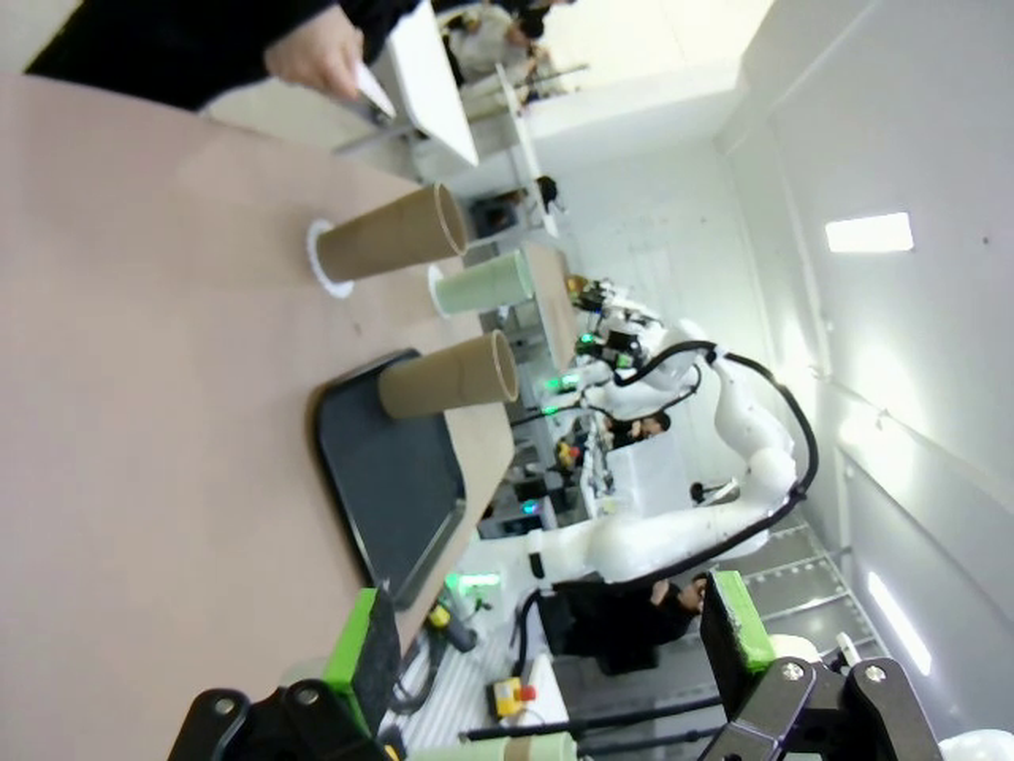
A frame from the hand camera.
What's the physical length of the tan cup at (469, 373)? Reply in plain English.
Answer: Tip to tip, the tan cup at (469, 373) measures about 17.2 cm.
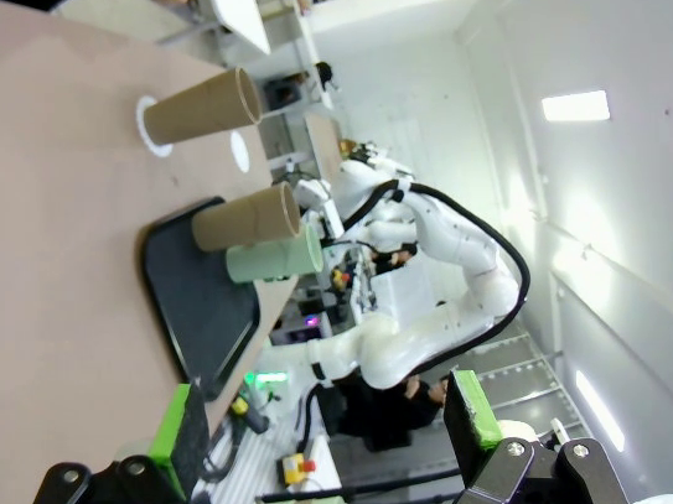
What's the physical length of the tall tan cup at (224, 103)? Reply in plain English.
Answer: Tip to tip, the tall tan cup at (224, 103) measures about 17.1 cm.
